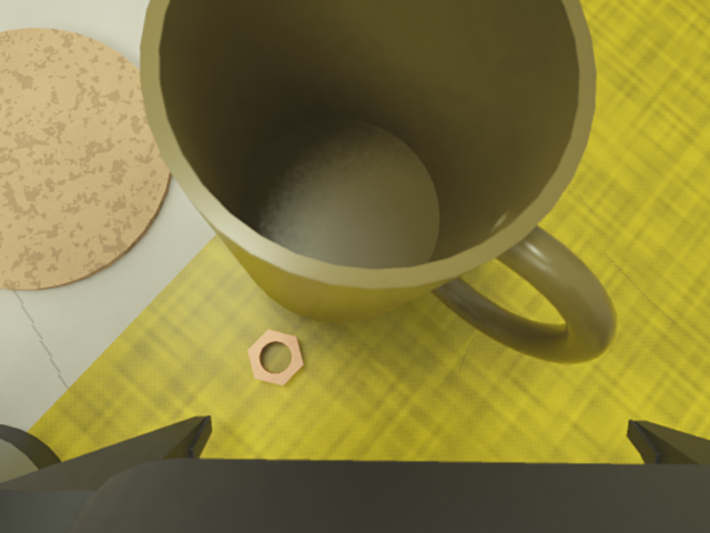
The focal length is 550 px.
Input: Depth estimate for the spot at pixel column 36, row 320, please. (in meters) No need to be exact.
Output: 0.18 meters.
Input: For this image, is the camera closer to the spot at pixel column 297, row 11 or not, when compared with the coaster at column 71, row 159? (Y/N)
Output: Y.
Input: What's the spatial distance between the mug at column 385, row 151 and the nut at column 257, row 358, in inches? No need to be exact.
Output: 3 inches.
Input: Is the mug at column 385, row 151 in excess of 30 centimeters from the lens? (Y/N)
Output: N.
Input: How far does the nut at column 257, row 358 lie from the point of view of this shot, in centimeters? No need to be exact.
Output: 18 centimeters.
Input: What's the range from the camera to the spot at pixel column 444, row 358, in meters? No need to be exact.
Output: 0.19 meters.
